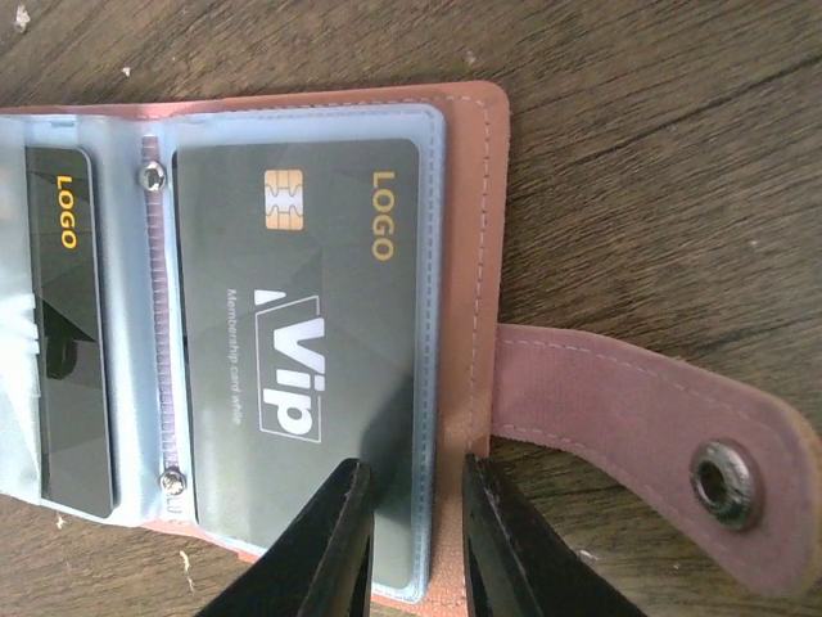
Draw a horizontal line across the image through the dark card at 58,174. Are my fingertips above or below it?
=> below
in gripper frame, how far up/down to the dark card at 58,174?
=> up 53 mm
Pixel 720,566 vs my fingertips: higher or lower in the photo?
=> lower
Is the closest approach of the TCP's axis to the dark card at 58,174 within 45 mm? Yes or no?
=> no
